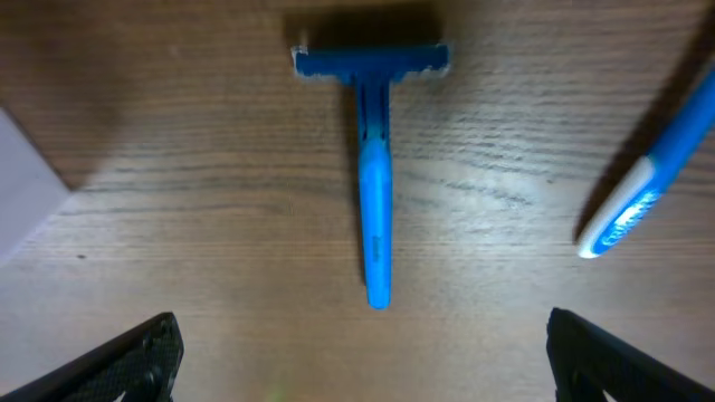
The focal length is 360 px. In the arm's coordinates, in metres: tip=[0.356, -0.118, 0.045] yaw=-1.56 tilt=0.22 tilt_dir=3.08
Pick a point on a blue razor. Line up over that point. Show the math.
Blue razor: at (365, 68)
Going straight down, the gripper lands at: (356, 222)
Gap right in the picture ≈ 0.003 m
Gap up in the picture ≈ 0.055 m
Picture right, in the arm's axes = (cos(yaw), sin(yaw)) = (cos(-1.56), sin(-1.56)) = (0.011, -1.000)
Picture up, in the arm's axes = (-sin(yaw), cos(yaw)) = (1.000, 0.011)
Move = gap right × picture right + gap up × picture up = 0.003 × (0.011, -1.000) + 0.055 × (1.000, 0.011) = (0.055, -0.002) m
New position = tip + move = (0.356, -0.118) + (0.055, -0.002) = (0.411, -0.120) m
Distance to move = √(0.055² + (-0.002)²) = 0.055 m
Lined up before moving (within 0.02 m)? 0.055 ≥ 0.02, so no
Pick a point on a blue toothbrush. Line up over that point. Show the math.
Blue toothbrush: at (651, 174)
Going straight down, the gripper lands at: (356, 222)
Gap right in the picture ≈ 0.094 m
Gap up in the picture ≈ 0.022 m
Picture right, in the arm's axes = (cos(yaw), sin(yaw)) = (cos(-1.56), sin(-1.56)) = (0.011, -1.000)
Picture up, in the arm's axes = (-sin(yaw), cos(yaw)) = (1.000, 0.011)
Move = gap right × picture right + gap up × picture up = 0.094 × (0.011, -1.000) + 0.022 × (1.000, 0.011) = (0.023, -0.094) m
New position = tip + move = (0.356, -0.118) + (0.023, -0.094) = (0.379, -0.212) m
Distance to move = √(0.023² + (-0.094)²) = 0.097 m
Lined up before moving (within 0.02 m)? 0.097 ≥ 0.02, so no
